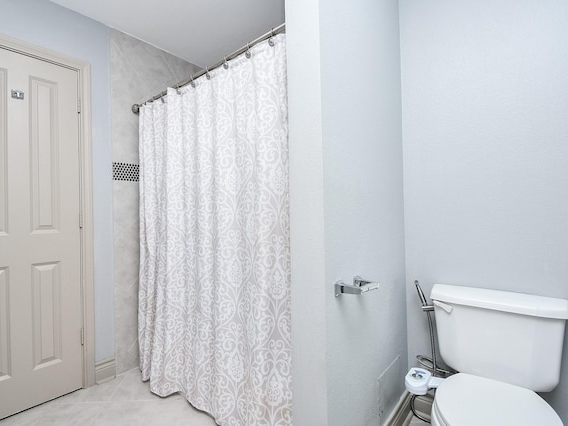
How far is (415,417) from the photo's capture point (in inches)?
59.6

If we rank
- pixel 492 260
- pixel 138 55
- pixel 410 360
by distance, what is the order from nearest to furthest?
pixel 492 260, pixel 410 360, pixel 138 55

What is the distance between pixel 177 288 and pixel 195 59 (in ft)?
6.38

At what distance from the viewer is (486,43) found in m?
1.36

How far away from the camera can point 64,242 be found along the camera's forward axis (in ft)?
5.63

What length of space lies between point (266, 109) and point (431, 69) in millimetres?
937

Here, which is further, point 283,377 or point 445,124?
point 445,124

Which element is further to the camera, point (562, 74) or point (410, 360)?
point (410, 360)

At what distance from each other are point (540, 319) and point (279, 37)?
1593mm

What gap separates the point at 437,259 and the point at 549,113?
79cm

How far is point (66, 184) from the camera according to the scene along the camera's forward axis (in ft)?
5.65

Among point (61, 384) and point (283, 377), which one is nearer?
point (283, 377)

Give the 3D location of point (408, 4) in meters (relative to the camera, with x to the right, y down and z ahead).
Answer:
(0.69, -1.17, 1.59)

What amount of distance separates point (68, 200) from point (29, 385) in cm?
110

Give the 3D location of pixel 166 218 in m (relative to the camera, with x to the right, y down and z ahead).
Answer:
(-0.77, 0.04, 1.79)

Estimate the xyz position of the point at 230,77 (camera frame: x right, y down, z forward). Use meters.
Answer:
(-0.28, -0.71, 1.45)

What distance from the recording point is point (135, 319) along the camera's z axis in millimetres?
2033

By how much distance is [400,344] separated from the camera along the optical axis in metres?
1.53

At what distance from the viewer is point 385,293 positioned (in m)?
1.39

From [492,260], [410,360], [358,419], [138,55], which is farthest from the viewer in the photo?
[138,55]

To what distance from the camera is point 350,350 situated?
109cm

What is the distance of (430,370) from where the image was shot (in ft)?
4.92

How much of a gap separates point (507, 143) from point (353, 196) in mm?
806
